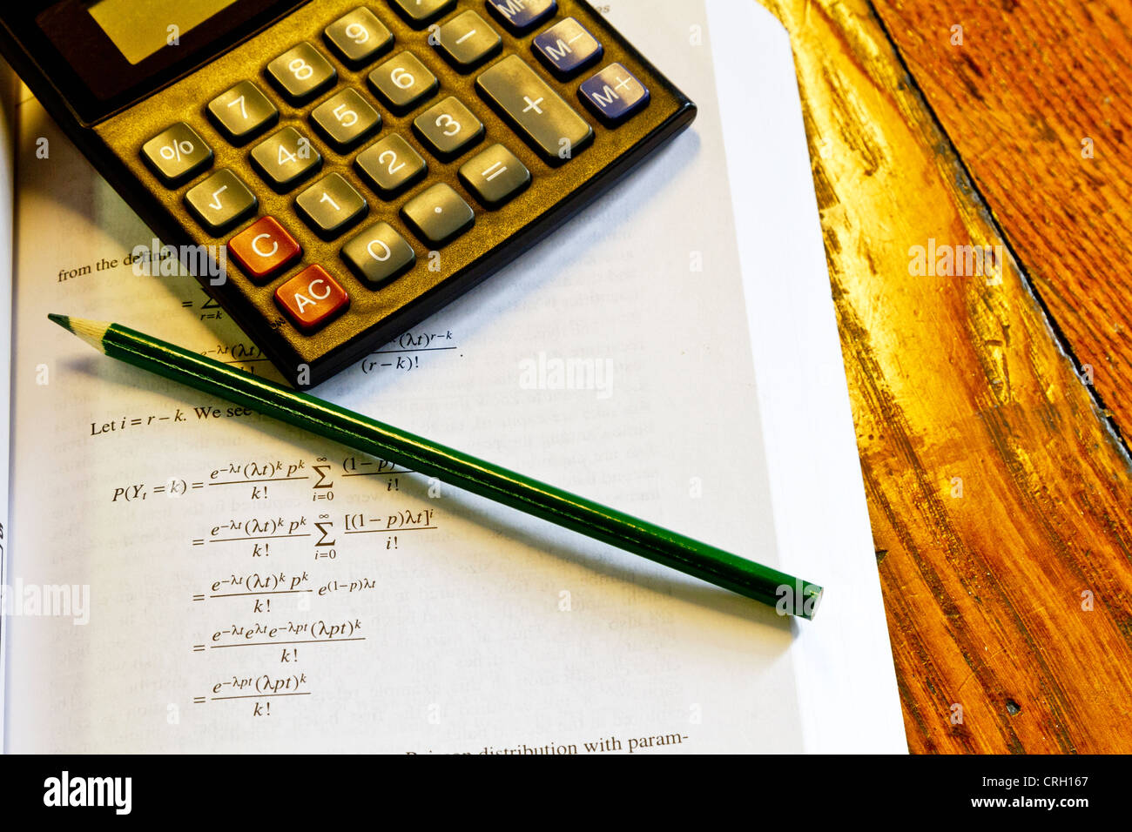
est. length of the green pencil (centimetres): 16.3
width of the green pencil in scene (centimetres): 0.6
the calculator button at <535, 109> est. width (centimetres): 1.1
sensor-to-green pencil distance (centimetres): 27.9
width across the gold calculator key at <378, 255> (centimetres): 1.3
